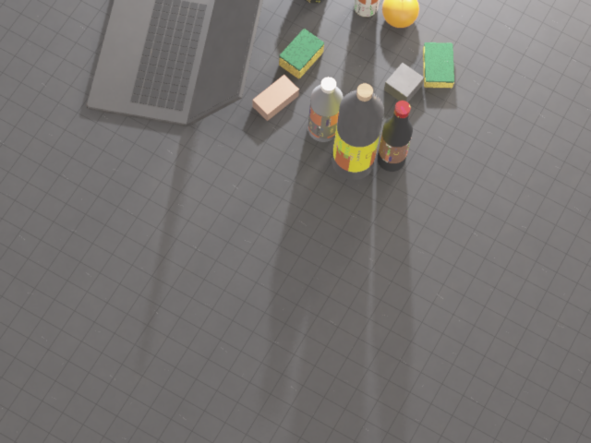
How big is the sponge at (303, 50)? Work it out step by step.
Real span ≈ 9.4 cm
Opposite edges: (287, 69), (316, 37)
Apparent span = √((316 - 287)² + (69 - 37)²) = 43 px
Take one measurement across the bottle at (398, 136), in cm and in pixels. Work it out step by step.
Real span ≈ 5.7 cm
Opposite edges: (382, 133), (410, 139)
Apparent span = √((410 - 382)² + (139 - 133)²) = 29 px
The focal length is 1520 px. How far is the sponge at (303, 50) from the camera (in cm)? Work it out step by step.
Depth = focal length × real span / apparent span = 1520 × 9.4 / 43 = 332.3 cm
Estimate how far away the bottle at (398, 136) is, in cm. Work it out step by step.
Depth = focal length × real span / apparent span = 1520 × 5.7 / 29 = 298.8 cm
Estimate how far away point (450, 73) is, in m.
3.248
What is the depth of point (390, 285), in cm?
308.1
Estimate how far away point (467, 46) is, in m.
3.309
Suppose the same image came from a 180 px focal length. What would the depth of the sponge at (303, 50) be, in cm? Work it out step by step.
Depth = focal length × real span / apparent span = 180 × 9.4 / 43 = 39.3 cm
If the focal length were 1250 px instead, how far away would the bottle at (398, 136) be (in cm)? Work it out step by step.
Depth = focal length × real span / apparent span = 1250 × 5.7 / 29 = 245.7 cm
